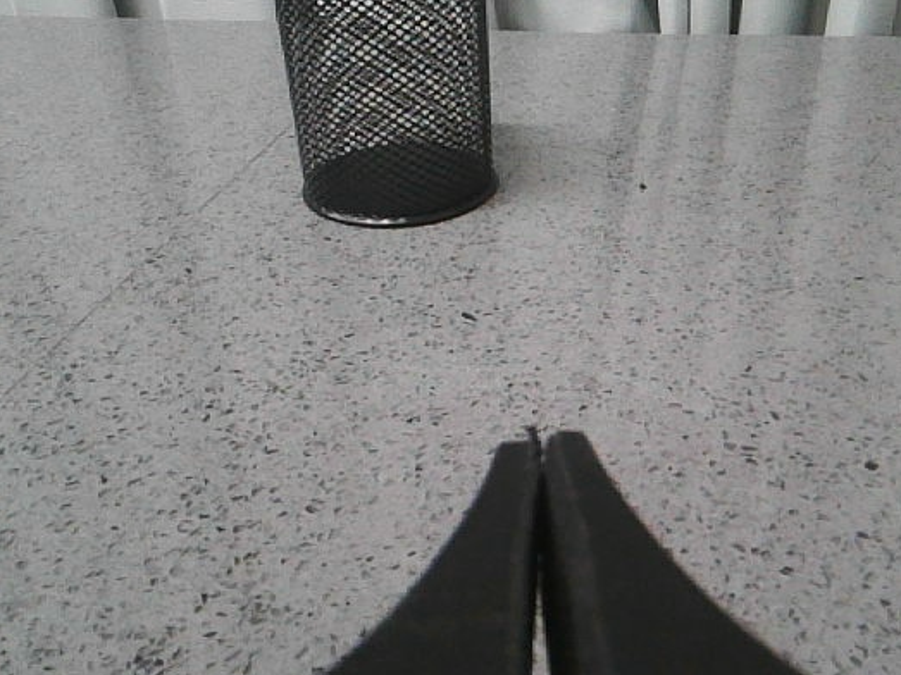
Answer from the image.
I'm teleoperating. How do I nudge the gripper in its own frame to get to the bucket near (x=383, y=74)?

left by 5.7 cm, up by 2.9 cm, forward by 22.1 cm

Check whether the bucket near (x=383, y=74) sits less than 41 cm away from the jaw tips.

yes

